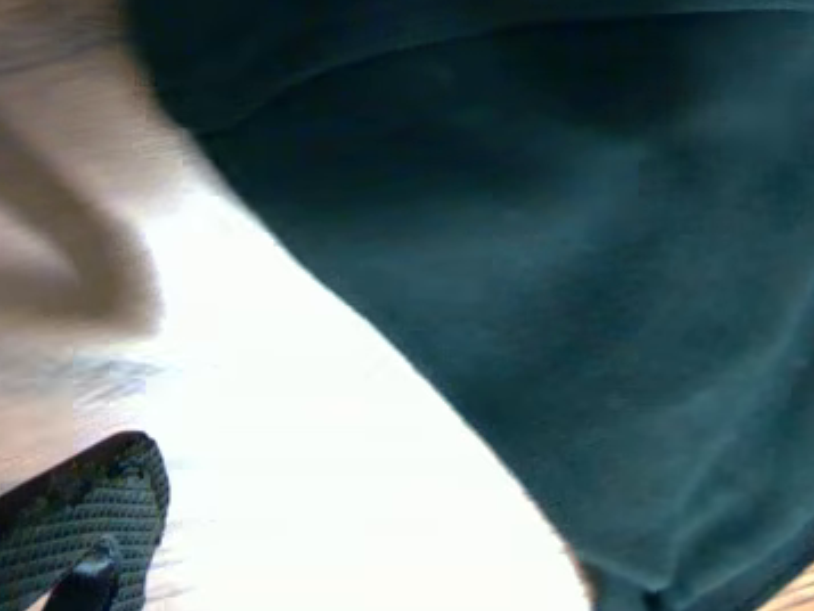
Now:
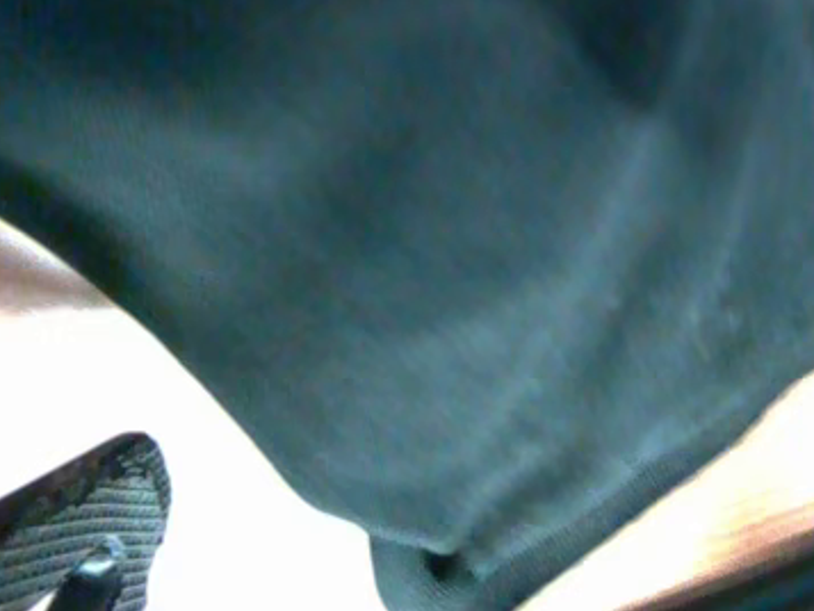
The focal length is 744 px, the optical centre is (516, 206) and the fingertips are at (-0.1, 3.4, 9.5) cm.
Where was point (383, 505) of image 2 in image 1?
[624, 549]
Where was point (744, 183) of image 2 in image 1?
out of view
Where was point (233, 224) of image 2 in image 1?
[514, 311]
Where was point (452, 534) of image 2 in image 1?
[668, 575]
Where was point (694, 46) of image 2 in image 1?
out of view
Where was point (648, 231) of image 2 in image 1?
out of view
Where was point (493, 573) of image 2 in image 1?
[687, 609]
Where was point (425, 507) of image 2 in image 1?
[651, 551]
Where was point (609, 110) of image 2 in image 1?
out of view
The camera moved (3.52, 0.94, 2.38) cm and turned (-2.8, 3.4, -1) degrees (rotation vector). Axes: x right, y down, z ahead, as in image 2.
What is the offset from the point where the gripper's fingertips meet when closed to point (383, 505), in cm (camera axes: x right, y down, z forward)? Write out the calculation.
Same point in image 1: (624, 549)
Lens distortion: small
Without the rotation = (624, 549) rotated by (2.8, -3.4, 1) degrees = (572, 505)
Shift in x = 572 - 383 = 189 px
Pixels from centre = 572 - 516 = 56 px
Depth = (focal length · move right - pixels from centre · move ahead) / shift = (744 · 3.52 - 56 · 2.38) / 189 = (2618.88 - 133.28) / 189 = 2485.6 / 189 = 13.2 cm
Right of the camera = (x - centre x) · depth / focal length = (383 - 516) · 13.2 / 744 = -2.4 cm
Down from the camera = (y - centre y) · depth / focal length = (505 - 206) · 13.2 / 744 = 5.3 cm
Offset = (right, down, depth) - fingertips = (-2.4, 5.3, 13.2) - (-0.1, 3.4, 9.5) = (-2.3, 1.9, 3.7) cm
Is that point where the fingertips would close? no
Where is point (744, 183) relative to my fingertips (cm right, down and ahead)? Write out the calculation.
Same point in image 1: out of view, so can't triangulate
Depth ≈ 14.8 cm
Right of the camera = (x - centre x) · depth / focal length = (744 - 516) · 14.8 / 744 = 4.5 cm
Down from the camera = (y - centre y) · depth / focal length = (183 - 206) · 14.8 / 744 = -0.5 cm
Offset = (right, down, depth) - fingertips = (4.5, -0.5, 14.8) - (-0.1, 3.4, 9.5) = (4.6, -3.9, 5.3) cm
Is that point where the fingertips would close? no
